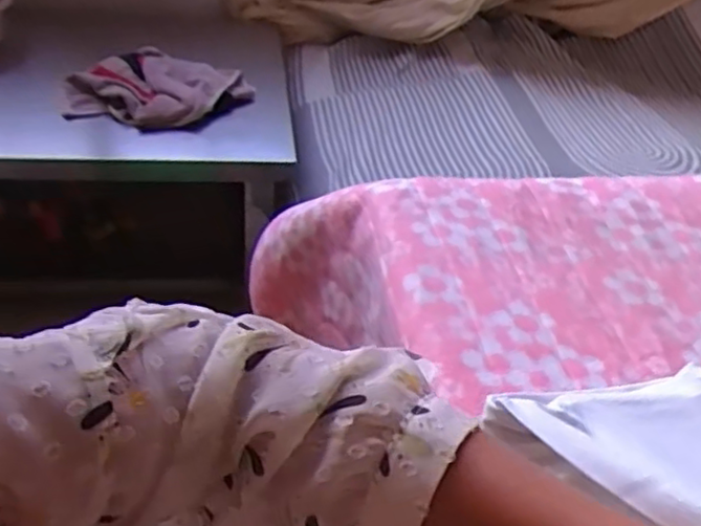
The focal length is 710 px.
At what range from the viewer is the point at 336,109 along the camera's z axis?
137.6cm

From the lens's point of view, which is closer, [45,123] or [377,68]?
[45,123]

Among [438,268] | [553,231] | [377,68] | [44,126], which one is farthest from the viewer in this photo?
[377,68]

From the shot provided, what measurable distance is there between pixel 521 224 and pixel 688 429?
0.26m

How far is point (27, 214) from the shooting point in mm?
1412

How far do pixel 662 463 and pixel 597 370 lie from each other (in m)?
0.14

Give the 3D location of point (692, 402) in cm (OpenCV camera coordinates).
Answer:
(18.4, 7.6, 38.4)

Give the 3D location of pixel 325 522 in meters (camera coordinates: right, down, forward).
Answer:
(-0.011, 0.113, 0.311)

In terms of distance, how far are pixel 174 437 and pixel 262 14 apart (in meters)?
1.48

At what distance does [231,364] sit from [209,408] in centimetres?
2.2

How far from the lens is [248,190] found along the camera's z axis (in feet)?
3.84

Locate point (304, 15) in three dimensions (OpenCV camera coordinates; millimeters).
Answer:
(-102, -550, 1581)

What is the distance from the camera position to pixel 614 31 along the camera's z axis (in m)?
1.68

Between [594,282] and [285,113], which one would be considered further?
[285,113]

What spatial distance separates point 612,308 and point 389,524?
29.2cm

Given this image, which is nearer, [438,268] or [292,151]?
[438,268]

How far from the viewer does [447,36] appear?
60.94 inches

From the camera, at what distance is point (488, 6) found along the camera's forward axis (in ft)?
5.54

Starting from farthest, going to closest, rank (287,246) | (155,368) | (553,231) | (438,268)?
(287,246)
(553,231)
(438,268)
(155,368)

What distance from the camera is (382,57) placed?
1.56m

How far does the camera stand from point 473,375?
0.46 meters

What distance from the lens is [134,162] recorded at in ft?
3.67

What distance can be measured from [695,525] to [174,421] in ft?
0.73
